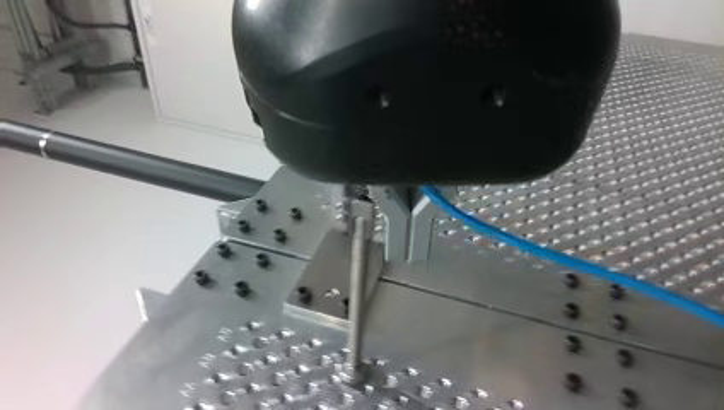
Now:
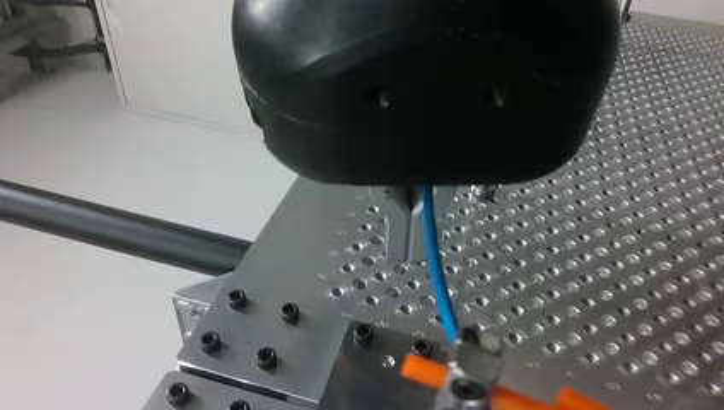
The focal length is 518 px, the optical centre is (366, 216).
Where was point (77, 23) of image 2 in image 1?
[118, 44]
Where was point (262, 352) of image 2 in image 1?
[277, 231]
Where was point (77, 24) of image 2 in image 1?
[118, 45]
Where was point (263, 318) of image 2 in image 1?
[277, 216]
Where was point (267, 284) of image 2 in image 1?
[280, 198]
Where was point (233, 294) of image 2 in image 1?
[258, 201]
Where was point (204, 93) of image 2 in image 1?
[230, 105]
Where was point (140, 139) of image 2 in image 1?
[173, 146]
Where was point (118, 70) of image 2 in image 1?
[154, 85]
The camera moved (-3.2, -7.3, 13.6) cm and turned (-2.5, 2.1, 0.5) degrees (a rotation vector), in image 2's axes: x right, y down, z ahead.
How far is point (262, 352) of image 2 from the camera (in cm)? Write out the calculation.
Match in image 1: (277, 231)
Lens distortion: small
Without the rotation = (277, 231) rotated by (2.5, -2.1, -0.5) degrees = (257, 209)
Disparity in y = 209 - 352 = -143 px
Pixels from centre = 209 - 216 = -7 px
Depth = (focal length × move down - pixels from centre × move ahead) / disparity = (518 × (-7.3) - (-7) × 13.6) / (-143) = (-3781.4 - (-95.2)) / (-143) = -3686.2 / (-143) = 25.8 cm
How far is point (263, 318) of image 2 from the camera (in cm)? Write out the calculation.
Match in image 1: (277, 216)
Lens distortion: small
Without the rotation = (277, 216) rotated by (2.5, -2.1, -0.5) degrees = (257, 194)
Disparity in y = 194 - 318 = -124 px
Pixels from centre = 194 - 216 = -22 px
Depth = (focal length × move down - pixels from centre × move ahead) / disparity = (518 × (-7.3) - (-22) × 13.6) / (-124) = (-3781.4 - (-299.2)) / (-124) = -3482.2 / (-124) = 28.1 cm
